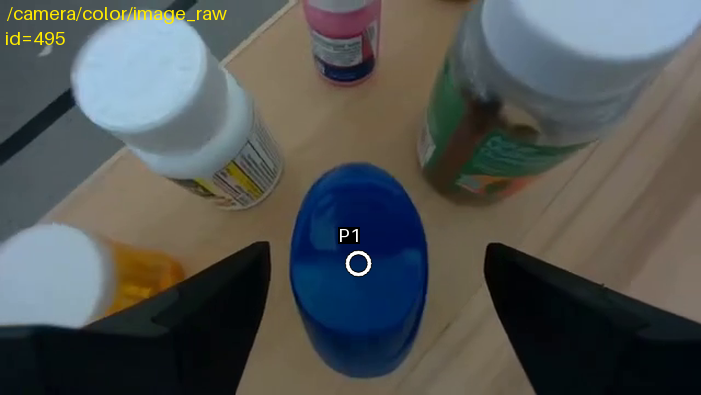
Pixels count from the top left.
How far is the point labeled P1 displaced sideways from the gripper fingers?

left: 0.3 inches

